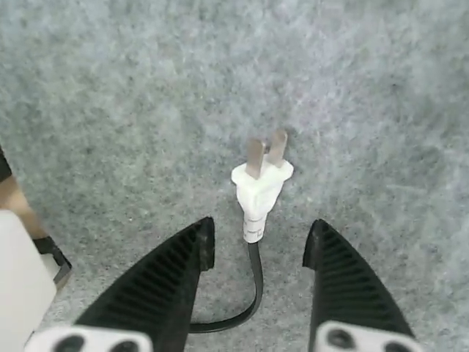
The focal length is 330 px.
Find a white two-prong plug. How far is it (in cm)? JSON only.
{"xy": [259, 179], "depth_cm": 13.6}
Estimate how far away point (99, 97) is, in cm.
12.5
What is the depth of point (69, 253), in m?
0.155
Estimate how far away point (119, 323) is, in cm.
7.9
